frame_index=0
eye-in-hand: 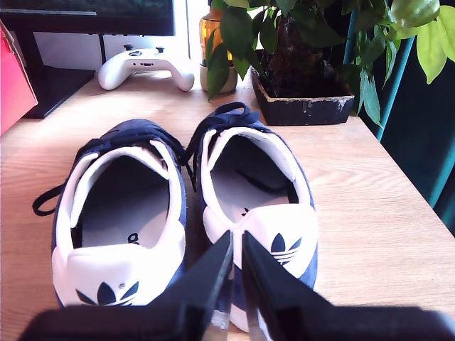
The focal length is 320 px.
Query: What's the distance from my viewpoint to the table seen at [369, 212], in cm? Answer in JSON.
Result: {"result_cm": 31.7}
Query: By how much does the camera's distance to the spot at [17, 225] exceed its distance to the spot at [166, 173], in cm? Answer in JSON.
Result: {"result_cm": 6.5}
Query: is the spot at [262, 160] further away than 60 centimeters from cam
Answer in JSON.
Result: {"result": false}
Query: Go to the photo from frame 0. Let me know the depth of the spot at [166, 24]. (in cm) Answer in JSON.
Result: {"result_cm": 40.7}
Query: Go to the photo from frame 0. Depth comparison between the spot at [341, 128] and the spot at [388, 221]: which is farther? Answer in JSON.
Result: {"result": "spot at [341, 128]"}
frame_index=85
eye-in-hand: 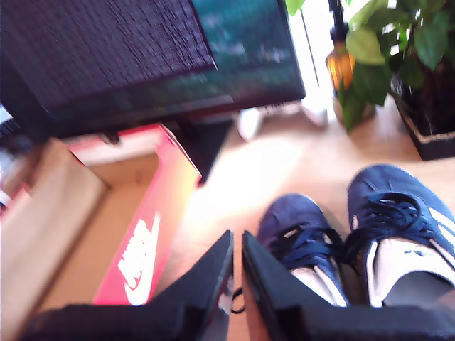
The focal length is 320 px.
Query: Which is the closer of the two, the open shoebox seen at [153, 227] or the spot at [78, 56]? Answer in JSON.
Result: {"result": "open shoebox seen at [153, 227]"}
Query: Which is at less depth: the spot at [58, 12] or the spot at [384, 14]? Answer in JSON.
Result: {"result": "spot at [384, 14]"}
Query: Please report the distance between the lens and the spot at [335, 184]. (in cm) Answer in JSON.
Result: {"result_cm": 44.3}
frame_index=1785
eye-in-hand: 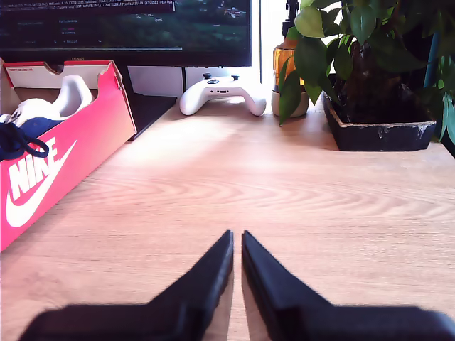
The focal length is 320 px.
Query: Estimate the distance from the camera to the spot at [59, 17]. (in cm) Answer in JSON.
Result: {"result_cm": 47.9}
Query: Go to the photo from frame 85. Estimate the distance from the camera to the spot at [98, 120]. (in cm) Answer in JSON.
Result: {"result_cm": 55.5}
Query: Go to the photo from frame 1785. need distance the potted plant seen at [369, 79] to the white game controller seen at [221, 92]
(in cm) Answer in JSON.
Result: {"result_cm": 25.0}
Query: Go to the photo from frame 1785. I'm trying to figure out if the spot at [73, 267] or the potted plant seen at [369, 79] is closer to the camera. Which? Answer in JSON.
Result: {"result": "spot at [73, 267]"}
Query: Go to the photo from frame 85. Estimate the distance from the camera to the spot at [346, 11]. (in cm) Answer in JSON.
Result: {"result_cm": 44.0}
